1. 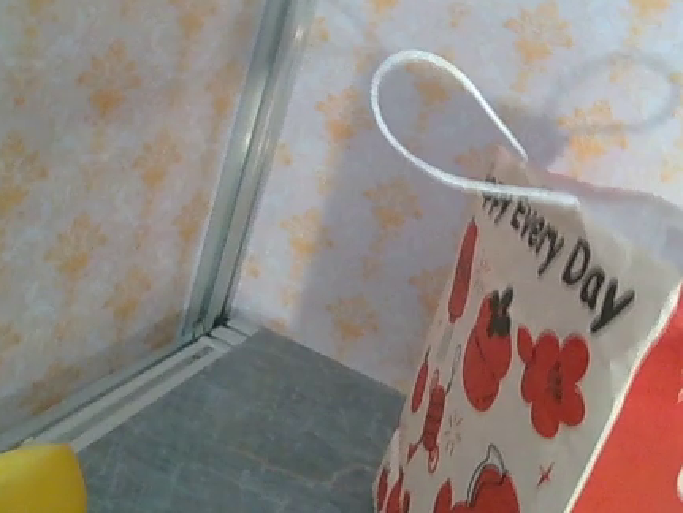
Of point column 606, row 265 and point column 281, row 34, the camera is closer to point column 606, row 265.
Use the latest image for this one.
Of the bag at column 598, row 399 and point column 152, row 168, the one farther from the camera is point column 152, row 168.
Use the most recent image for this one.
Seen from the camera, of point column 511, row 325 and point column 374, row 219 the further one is point column 374, row 219.
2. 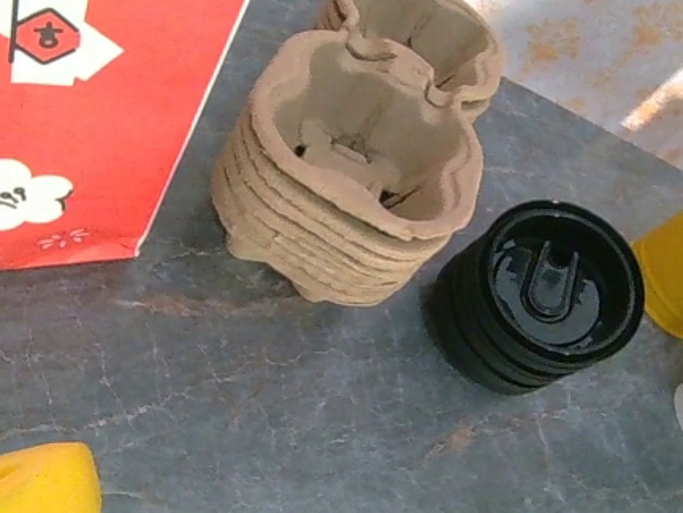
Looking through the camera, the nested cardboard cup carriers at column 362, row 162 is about 12 inches away.
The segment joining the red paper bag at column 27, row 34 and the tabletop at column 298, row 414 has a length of 8 inches.
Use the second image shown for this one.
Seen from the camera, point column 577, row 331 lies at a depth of 13 inches.
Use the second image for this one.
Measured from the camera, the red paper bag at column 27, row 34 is 7 inches away.
